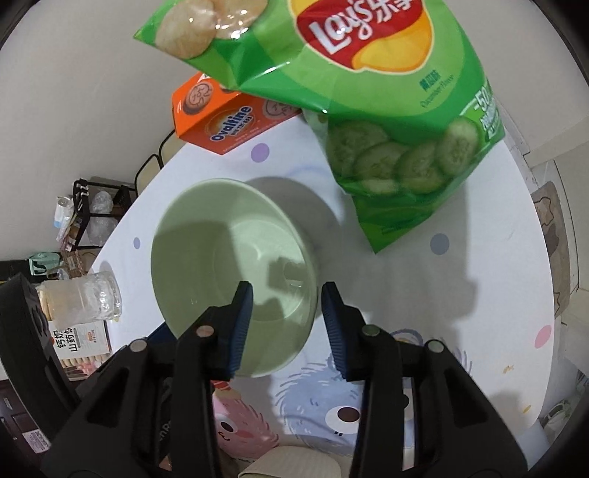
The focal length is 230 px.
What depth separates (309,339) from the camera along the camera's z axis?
0.16 metres

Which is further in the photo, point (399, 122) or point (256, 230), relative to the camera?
point (256, 230)

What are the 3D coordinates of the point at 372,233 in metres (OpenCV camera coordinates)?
(0.050, 0.001, 0.123)

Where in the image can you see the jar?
[92,298]

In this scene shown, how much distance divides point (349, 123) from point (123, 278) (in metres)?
0.32

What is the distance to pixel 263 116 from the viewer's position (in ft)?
0.48

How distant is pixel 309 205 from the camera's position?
0.517 feet

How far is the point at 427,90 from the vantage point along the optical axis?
6.1cm

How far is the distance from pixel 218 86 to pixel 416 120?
118mm

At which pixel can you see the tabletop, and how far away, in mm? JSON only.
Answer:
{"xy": [460, 294], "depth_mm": 118}

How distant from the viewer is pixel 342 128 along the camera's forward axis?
0.238ft

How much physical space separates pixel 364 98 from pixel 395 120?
0.046ft

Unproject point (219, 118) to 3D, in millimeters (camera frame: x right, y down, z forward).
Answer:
(-43, -75, 132)

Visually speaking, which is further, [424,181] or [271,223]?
[271,223]

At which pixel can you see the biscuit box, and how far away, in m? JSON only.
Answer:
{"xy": [221, 121], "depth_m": 0.136}

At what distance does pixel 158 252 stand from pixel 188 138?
8.3 cm

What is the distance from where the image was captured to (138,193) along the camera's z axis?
0.89m

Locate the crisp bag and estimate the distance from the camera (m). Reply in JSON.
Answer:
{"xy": [387, 110], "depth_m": 0.067}

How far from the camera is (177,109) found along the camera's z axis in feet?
0.44

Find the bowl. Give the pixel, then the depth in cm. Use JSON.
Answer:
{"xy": [221, 257], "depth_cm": 17.4}

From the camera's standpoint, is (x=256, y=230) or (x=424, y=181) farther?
(x=256, y=230)

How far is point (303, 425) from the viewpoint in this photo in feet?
0.53
